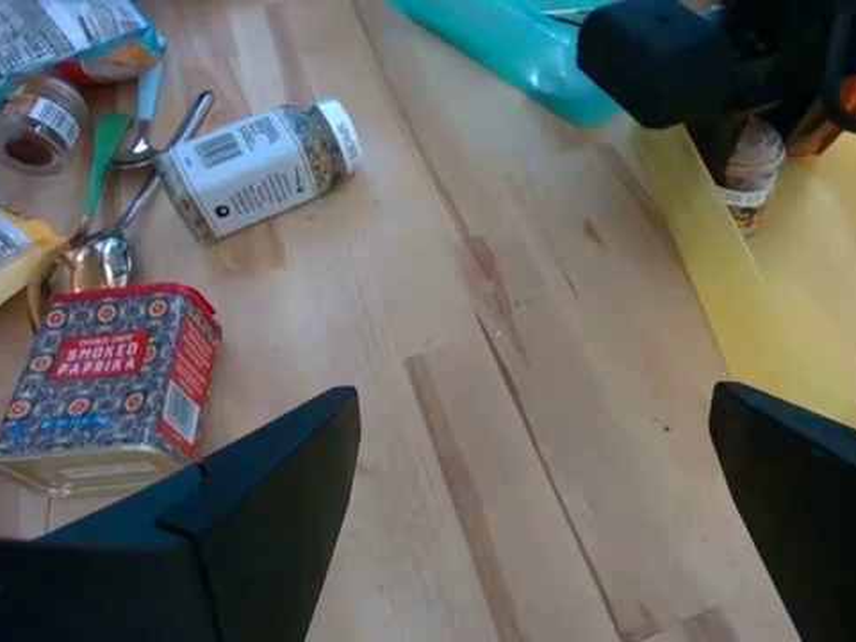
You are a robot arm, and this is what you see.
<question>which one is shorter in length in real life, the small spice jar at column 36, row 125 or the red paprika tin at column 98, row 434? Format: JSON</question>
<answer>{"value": "small spice jar"}</answer>
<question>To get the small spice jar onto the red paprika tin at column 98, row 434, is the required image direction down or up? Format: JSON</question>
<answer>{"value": "down"}</answer>
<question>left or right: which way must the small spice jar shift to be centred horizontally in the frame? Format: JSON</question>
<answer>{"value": "right"}</answer>
